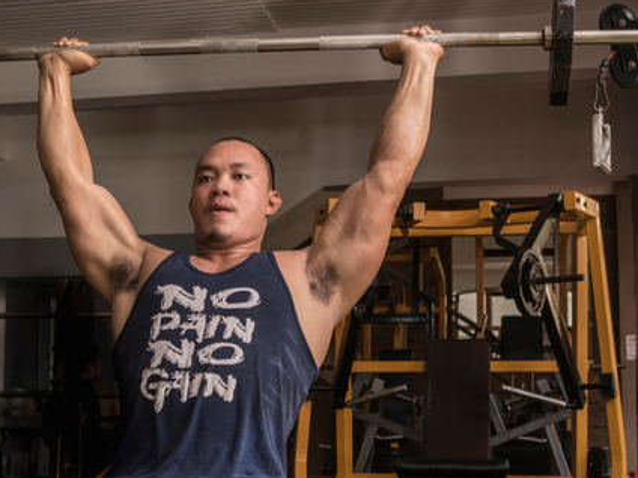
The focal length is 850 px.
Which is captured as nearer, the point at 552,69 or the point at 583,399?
the point at 552,69

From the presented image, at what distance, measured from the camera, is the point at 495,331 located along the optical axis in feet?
24.6

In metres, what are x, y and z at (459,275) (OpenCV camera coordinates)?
(1.29, 0.34, 8.05)

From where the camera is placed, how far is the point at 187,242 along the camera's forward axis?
19.3ft

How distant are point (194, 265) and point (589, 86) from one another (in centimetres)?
427

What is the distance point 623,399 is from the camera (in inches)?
228

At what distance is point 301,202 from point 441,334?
4.36ft

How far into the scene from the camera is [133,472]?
1.45 metres

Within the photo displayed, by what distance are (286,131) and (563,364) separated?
3.14m

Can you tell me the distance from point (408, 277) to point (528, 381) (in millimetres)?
1159

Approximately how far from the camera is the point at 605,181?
605 centimetres

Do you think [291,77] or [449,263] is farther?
[449,263]

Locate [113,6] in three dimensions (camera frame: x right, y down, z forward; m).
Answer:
(-1.03, -1.17, 4.22)

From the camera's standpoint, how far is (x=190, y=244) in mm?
5896

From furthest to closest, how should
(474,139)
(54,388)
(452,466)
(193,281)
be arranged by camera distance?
(474,139) > (54,388) > (452,466) > (193,281)

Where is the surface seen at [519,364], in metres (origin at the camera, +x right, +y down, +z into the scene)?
(0.81, 0.51, 3.57)

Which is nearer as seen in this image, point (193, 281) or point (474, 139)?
point (193, 281)

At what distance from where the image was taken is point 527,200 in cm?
642

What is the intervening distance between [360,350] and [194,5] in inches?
107

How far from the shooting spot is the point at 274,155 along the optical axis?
5.94m

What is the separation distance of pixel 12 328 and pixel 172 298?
204 inches

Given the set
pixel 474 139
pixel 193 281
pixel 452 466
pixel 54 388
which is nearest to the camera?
pixel 193 281

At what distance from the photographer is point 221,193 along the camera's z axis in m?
1.72
